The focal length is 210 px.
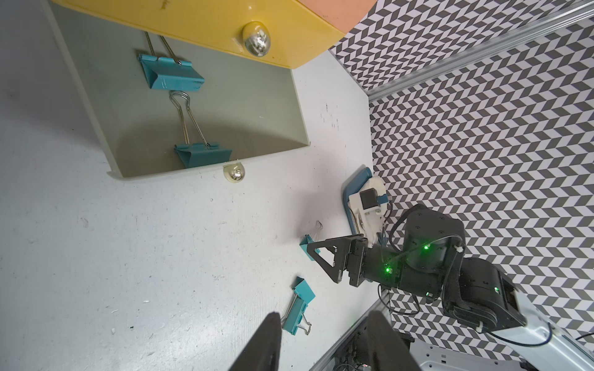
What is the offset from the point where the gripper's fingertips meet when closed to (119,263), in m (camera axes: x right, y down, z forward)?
(-0.186, 0.007, 0.103)

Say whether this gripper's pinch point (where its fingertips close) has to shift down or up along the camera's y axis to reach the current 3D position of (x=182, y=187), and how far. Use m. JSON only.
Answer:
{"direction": "up", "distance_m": 0.063}

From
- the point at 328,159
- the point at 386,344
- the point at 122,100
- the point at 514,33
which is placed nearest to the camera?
the point at 386,344

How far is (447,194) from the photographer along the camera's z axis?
0.725 metres

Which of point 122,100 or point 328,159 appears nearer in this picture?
point 122,100

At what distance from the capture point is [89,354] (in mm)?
177

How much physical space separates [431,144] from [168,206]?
80.3 centimetres

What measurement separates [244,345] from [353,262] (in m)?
0.195

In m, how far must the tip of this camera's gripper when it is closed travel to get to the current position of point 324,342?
0.437

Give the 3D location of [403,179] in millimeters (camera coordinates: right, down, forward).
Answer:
(343, -73, 805)

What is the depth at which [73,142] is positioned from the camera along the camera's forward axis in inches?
7.08

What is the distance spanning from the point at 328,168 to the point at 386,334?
0.480m

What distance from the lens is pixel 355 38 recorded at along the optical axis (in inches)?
23.20

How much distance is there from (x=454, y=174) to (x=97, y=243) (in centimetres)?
86.1

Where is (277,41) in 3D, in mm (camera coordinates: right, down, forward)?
(-37, -146, 206)

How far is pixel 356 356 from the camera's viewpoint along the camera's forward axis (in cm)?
50.1

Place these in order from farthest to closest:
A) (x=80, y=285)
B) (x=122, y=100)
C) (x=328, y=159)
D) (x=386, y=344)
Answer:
(x=328, y=159), (x=122, y=100), (x=80, y=285), (x=386, y=344)

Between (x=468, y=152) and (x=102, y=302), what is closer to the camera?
(x=102, y=302)

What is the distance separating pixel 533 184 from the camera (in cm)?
59.9

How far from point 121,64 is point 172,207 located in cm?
13.9

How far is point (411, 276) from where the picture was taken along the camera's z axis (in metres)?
0.304

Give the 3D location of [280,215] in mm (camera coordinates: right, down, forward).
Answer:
(-62, 28, 380)

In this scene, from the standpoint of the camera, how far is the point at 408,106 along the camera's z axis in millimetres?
790

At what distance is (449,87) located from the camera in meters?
0.714

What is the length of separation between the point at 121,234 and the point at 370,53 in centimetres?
73.1

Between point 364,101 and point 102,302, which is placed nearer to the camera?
point 102,302

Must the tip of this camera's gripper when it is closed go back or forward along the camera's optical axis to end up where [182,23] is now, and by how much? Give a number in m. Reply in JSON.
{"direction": "forward", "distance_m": 0.053}
